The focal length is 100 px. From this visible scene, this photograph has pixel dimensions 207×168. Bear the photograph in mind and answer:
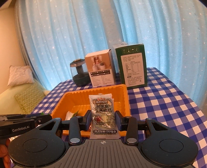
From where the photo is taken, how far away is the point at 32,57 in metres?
1.08

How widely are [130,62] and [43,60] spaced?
3.859 feet

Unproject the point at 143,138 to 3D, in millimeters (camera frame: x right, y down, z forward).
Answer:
(108, 129, 215)

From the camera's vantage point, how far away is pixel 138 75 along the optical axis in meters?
0.42

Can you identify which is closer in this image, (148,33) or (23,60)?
(148,33)

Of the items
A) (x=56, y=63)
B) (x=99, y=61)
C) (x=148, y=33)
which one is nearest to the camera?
(x=99, y=61)

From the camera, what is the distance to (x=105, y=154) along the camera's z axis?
4.5cm

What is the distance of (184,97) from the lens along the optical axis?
298 millimetres

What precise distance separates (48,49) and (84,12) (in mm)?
587

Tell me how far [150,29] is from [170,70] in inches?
14.38

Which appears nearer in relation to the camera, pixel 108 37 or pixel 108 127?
pixel 108 127

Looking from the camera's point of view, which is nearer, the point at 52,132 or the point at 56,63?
the point at 52,132

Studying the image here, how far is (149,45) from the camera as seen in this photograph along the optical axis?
0.57 meters

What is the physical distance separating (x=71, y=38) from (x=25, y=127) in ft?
2.84

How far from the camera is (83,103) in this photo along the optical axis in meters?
0.42

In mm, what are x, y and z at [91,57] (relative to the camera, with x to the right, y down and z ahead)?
(-60, -166, 490)

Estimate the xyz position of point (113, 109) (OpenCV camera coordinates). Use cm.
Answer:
(1.5, 2.9, 14.1)

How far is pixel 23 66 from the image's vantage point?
1.11 metres

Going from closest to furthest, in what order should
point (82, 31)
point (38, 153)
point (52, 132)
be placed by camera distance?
point (38, 153) → point (52, 132) → point (82, 31)

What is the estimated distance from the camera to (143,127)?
0.271ft

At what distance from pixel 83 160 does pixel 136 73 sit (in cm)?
42.3

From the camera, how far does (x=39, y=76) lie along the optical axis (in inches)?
49.45

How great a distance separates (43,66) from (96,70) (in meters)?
1.03
